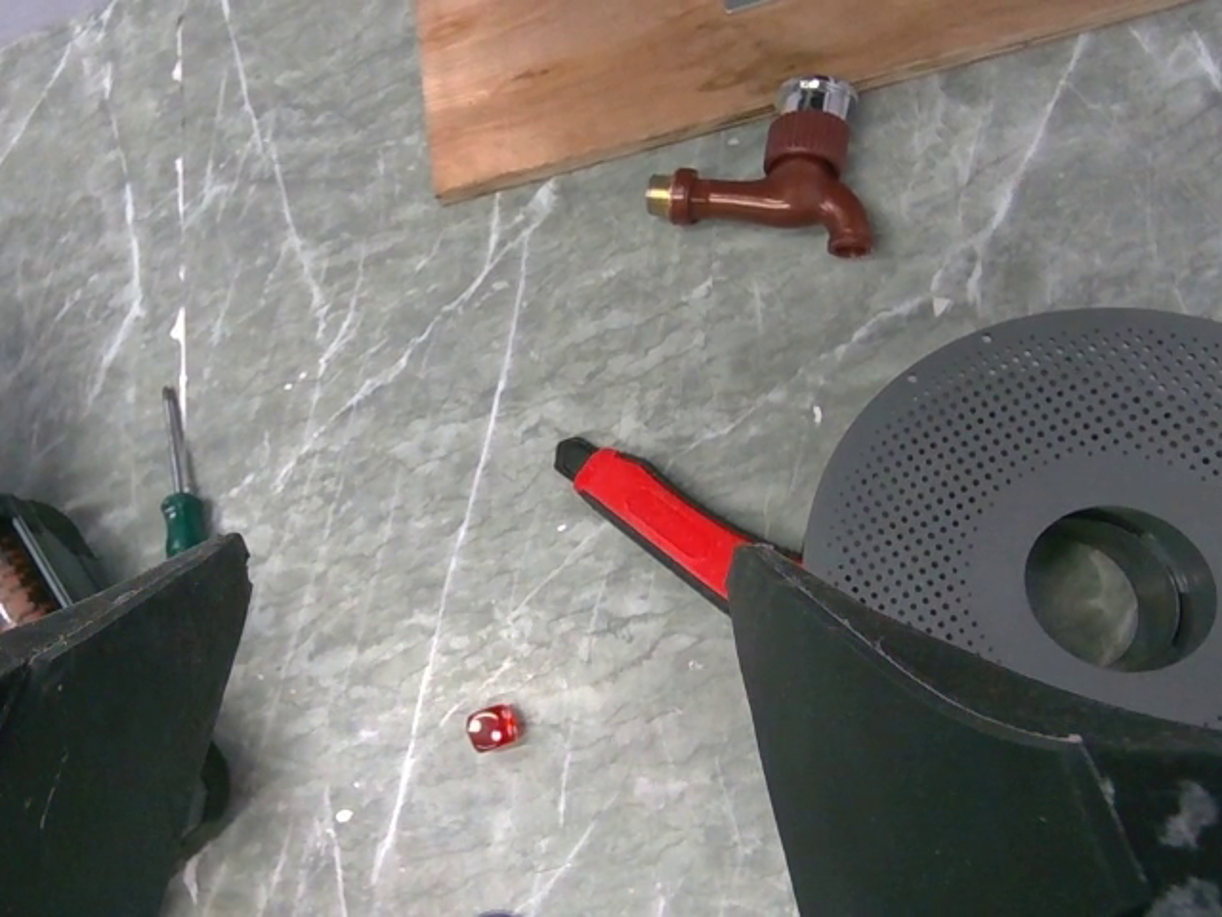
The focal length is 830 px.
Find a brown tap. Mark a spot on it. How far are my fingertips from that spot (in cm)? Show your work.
Where the fingertips would meet: at (483, 559), depth: about 14.9 cm
Brown tap: at (789, 182), depth: about 38.8 cm
Ahead = object depth - fingertip depth = 38.8 - 14.9 = 23.9 cm
Right of the fingertips: about 13.5 cm
Down from the fingertips: about -14.6 cm
Distance = sqrt(ahead^2 + right^2 + down^2) = sqrt(23.9^2 + 13.5^2 + (-14.6)^2) = 31.1 cm
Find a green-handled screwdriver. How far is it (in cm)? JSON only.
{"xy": [184, 488], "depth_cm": 46.7}
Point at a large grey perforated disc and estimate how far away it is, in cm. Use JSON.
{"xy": [1104, 516], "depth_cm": 29.8}
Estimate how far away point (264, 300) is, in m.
0.488
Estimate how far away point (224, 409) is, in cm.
47.6
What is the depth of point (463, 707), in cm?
39.1
